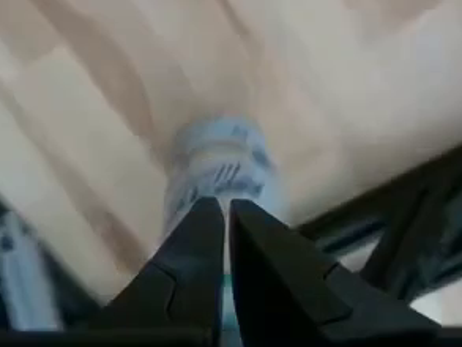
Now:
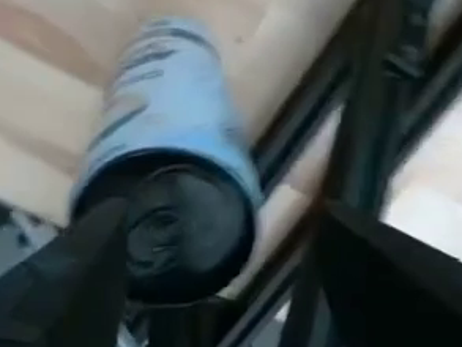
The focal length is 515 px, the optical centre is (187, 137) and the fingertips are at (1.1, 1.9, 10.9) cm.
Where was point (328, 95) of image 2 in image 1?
[364, 233]
